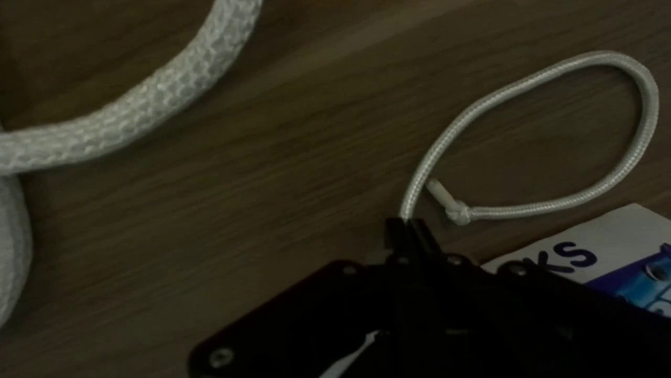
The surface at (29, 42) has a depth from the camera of 13 cm.
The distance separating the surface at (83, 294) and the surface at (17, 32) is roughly 12 cm.
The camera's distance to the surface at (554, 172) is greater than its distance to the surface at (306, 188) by 3 cm.
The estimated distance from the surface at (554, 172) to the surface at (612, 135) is 4 cm.
